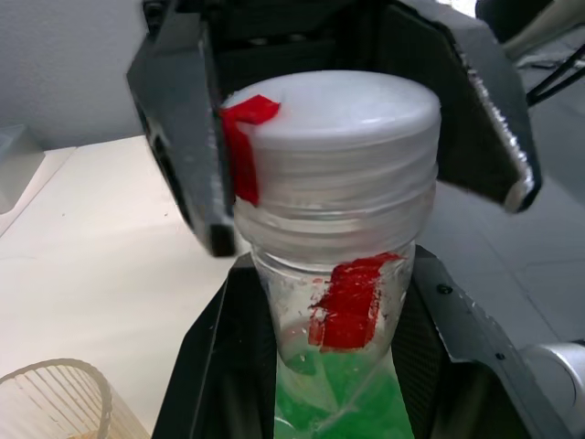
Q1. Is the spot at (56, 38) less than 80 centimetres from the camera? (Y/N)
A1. Y

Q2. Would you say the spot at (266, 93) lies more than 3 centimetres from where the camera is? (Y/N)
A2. Y

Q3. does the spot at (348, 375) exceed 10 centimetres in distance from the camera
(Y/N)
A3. N

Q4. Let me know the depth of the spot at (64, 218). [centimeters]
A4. 41.2 centimetres

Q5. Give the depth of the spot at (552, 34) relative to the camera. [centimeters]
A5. 18.0 centimetres

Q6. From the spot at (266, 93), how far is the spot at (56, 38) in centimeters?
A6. 64.3 centimetres

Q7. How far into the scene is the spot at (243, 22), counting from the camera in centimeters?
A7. 8.5 centimetres

